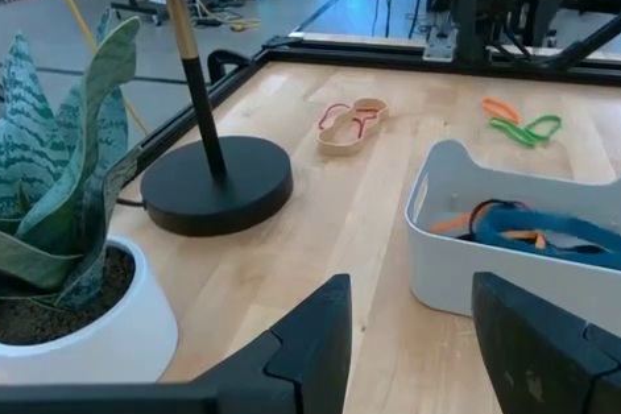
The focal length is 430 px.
How far left/right must the TCP travel to sit in line with the lamp near (218, 185)?
Answer: 16.3 cm to the left
How far apart are the fingertips and the plant near (40, 169)?
Answer: 21.5 cm
How far forward, along the gripper's axis, is the lamp near (218, 185) from the tips of the jaws?
Answer: 31.2 cm
